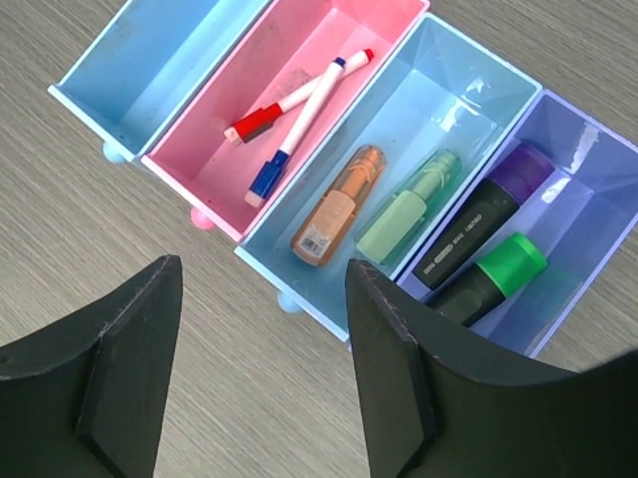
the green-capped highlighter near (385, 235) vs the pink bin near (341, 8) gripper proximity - the green-capped highlighter
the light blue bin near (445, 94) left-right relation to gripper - right
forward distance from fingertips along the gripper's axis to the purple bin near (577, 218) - 12 centimeters
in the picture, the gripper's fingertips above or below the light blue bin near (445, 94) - below
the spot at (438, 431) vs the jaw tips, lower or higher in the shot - lower
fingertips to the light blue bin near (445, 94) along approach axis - 19 centimeters
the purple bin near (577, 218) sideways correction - right 19 centimeters
